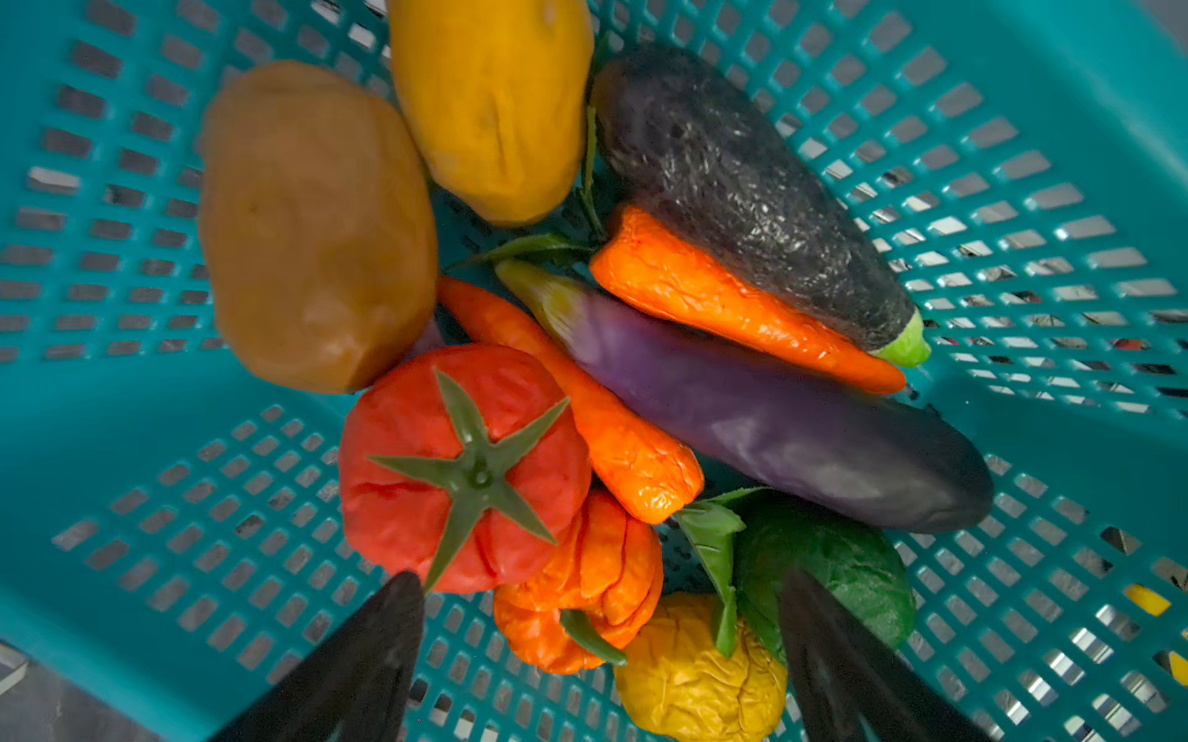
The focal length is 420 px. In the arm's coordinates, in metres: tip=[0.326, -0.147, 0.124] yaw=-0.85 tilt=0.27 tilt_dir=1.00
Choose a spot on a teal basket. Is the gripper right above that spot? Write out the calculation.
Teal basket: at (987, 122)
Going straight down, the gripper lands at: (609, 452)
Error right in the picture ≈ 0.085 m
Error up in the picture ≈ 0.097 m
Picture right, in the arm's axes = (cos(yaw), sin(yaw)) = (cos(-0.85), sin(-0.85)) = (0.660, -0.751)
Picture up, in the arm's axes = (-sin(yaw), cos(yaw)) = (0.751, 0.660)
Move = error right * picture right + error up * picture up = 0.085 * (0.660, -0.751) + 0.097 * (0.751, 0.660) = (0.129, 0.000) m
New position = tip + move = (0.326, -0.147) + (0.129, 0.000) = (0.455, -0.147) m
Length of the move = sqrt(0.129^2 + 0.000^2) = 0.129 m
Lined up (within 0.02 m)? 0.129 >= 0.02, so no
